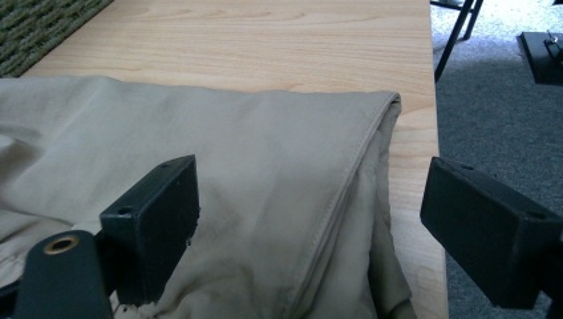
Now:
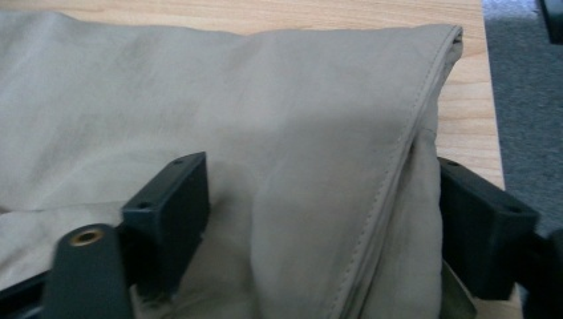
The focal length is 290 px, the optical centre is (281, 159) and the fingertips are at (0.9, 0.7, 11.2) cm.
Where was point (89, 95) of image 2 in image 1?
[133, 139]
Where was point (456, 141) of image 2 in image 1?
[408, 173]
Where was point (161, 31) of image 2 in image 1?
[185, 90]
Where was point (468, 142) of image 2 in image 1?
[417, 174]
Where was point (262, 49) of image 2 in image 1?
[260, 105]
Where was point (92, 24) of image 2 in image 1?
[133, 85]
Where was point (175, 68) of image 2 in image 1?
[198, 118]
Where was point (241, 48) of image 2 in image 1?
[245, 104]
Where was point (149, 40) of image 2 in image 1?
[177, 97]
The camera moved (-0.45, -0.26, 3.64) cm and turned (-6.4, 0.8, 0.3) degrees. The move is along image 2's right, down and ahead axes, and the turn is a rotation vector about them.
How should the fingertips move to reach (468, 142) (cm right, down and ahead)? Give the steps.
Match in image 1: (417, 174)
Lens distortion: small
Without the rotation = (417, 174) rotated by (6.4, -0.8, -0.3) degrees = (412, 141)
Disparity in x = 412 - 468 = -56 px
Pixels from centre = 412 - 281 = 131 px
Depth = (focal length * move right - pixels from centre * move ahead) / disparity = (290 * (-0.45) - 131 * 3.64) / (-56) = (-130.5 - 476.84) / (-56) = -607.34 / (-56) = 10.8 cm
Right of the camera = (x - centre x) * depth / focal length = (468 - 281) * 10.8 / 290 = 7.0 cm
Down from the camera = (y - centre y) * depth / focal length = (142 - 159) * 10.8 / 290 = -0.6 cm
Offset = (right, down, depth) - fingertips = (7.0, -0.6, 10.8) - (0.9, 0.7, 11.2) = (6.1, -1.3, -0.4) cm
Between the fingers? no
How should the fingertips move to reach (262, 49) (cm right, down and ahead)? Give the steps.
Match in image 1: (260, 105)
Lens distortion: small
Without the rotation = (260, 105) rotated by (6.4, -0.8, -0.3) degrees = (255, 71)
Disparity in y = 71 - 49 = 22 px
Pixels from centre = 71 - 159 = -88 px
Depth = (focal length * move down - pixels from centre * move ahead) / disparity = (290 * (-0.26) - (-88) * 3.64) / 22 = (-75.4 - (-320.32)) / 22 = 244.92 / 22 = 11.1 cm
Right of the camera = (x - centre x) * depth / focal length = (262 - 281) * 11.1 / 290 = -0.7 cm
Down from the camera = (y - centre y) * depth / focal length = (49 - 159) * 11.1 / 290 = -4.2 cm
Offset = (right, down, depth) - fingertips = (-0.7, -4.2, 11.1) - (0.9, 0.7, 11.2) = (-1.6, -4.9, -0.1) cm
Between the fingers? no
